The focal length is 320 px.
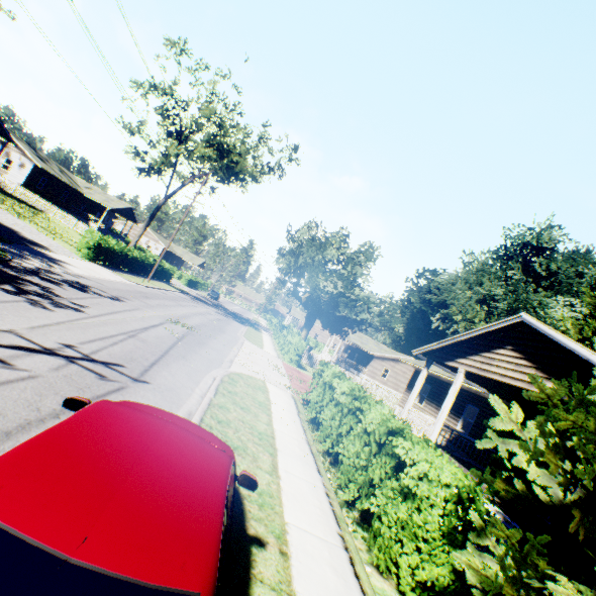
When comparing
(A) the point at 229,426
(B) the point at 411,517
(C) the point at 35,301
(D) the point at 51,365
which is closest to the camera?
(B) the point at 411,517

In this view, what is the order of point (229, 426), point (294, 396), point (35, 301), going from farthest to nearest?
point (294, 396) > point (35, 301) > point (229, 426)

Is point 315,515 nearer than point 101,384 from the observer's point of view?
Yes

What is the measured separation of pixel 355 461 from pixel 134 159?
35.8 metres

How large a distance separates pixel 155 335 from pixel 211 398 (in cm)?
516

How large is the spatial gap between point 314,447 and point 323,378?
3.93 meters

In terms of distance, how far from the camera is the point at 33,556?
143cm

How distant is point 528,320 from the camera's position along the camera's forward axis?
33.9ft

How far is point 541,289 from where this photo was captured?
1965 inches

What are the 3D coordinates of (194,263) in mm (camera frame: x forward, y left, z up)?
(76735, 24716, 8279)

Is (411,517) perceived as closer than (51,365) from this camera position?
Yes

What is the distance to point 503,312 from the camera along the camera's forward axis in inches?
1904

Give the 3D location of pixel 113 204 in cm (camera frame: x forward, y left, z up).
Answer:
(5143, 2958, 1496)

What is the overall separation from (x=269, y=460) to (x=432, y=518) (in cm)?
338

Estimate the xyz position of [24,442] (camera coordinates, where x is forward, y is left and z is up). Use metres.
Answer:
(1.96, 1.66, -0.88)

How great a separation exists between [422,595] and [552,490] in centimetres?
327

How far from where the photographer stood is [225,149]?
114 ft

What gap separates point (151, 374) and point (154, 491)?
7.36 metres

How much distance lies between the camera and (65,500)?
169cm

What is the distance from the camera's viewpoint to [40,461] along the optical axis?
1858 mm

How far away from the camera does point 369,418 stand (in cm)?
765

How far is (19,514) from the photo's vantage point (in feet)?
5.05

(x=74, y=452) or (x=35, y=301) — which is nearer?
(x=74, y=452)
